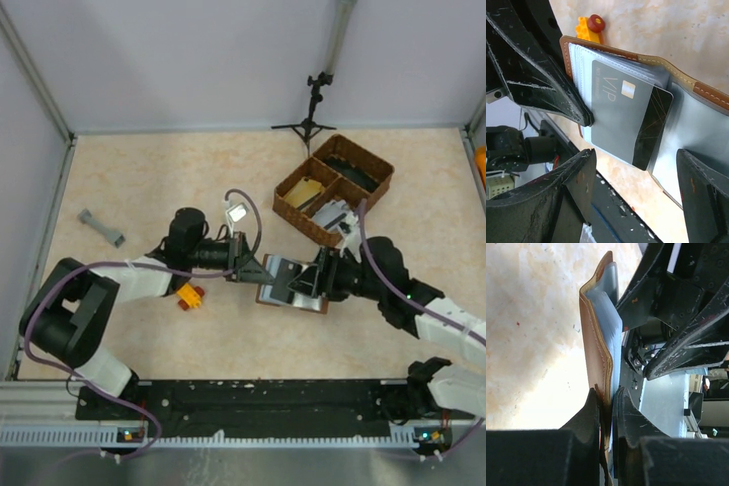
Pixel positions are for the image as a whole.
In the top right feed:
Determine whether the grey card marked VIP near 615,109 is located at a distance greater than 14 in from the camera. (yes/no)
no
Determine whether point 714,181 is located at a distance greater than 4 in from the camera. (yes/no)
no
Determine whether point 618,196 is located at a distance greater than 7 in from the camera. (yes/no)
yes
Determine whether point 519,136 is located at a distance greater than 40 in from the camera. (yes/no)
no
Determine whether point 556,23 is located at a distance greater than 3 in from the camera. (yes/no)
yes
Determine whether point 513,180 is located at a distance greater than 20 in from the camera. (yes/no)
yes
